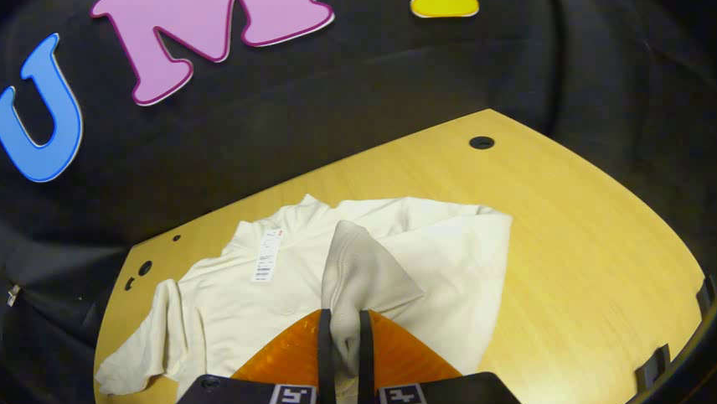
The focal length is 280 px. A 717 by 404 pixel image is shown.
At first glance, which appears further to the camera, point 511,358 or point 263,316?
point 263,316

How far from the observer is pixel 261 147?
51.0cm

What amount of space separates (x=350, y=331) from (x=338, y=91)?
0.474 m

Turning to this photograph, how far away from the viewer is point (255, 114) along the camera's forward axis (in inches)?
17.57

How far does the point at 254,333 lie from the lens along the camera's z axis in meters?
0.300

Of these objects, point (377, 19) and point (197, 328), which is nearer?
point (197, 328)

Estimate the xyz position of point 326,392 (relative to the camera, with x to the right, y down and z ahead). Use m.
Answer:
(-0.009, 0.070, 0.066)

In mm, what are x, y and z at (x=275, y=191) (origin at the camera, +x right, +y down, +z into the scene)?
(-190, -27, 592)

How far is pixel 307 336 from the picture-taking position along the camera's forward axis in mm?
108

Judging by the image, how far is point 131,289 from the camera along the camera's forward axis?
43.6cm

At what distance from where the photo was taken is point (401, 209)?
406 millimetres

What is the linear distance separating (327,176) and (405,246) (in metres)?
0.319

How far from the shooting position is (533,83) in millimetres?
558

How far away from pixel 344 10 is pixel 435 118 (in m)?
0.367

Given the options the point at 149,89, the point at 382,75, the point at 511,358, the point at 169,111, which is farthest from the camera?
the point at 382,75

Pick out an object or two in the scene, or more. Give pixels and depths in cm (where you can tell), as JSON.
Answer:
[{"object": "white tag", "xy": [265, 256], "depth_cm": 41.7}, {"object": "wooden table", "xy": [584, 268]}]

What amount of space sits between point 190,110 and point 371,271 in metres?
0.436

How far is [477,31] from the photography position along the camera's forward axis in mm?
448
